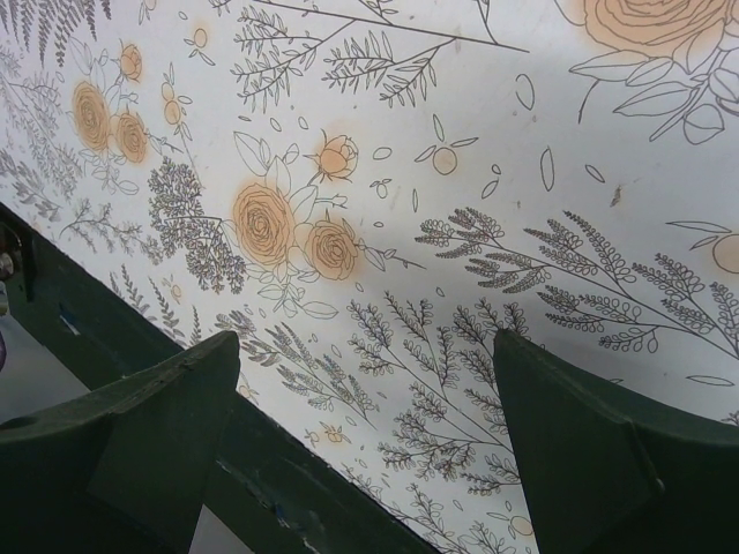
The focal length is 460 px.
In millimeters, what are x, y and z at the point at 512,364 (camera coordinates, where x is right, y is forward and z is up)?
(41, 130, -23)

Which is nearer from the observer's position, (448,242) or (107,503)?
(107,503)

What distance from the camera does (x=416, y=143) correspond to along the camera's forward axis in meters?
0.16

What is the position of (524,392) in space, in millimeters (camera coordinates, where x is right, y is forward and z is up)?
(41, 118, -29)

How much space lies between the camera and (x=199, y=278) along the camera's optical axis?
10.06 inches

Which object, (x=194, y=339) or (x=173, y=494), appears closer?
(x=173, y=494)

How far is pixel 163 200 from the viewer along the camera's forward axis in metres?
0.25

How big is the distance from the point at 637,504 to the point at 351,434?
0.17 metres

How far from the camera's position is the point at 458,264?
0.546 feet

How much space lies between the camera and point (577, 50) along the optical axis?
12.7cm

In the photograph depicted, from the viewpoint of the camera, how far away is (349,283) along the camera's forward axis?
0.20m

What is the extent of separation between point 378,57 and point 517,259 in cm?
8.7

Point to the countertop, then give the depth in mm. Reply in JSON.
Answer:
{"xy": [485, 150], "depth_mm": 150}

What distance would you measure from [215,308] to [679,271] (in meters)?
0.22

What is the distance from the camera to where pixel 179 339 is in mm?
285

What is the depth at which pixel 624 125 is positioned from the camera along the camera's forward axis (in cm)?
12.6

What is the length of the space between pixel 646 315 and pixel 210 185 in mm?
197

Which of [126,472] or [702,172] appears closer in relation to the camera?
[126,472]
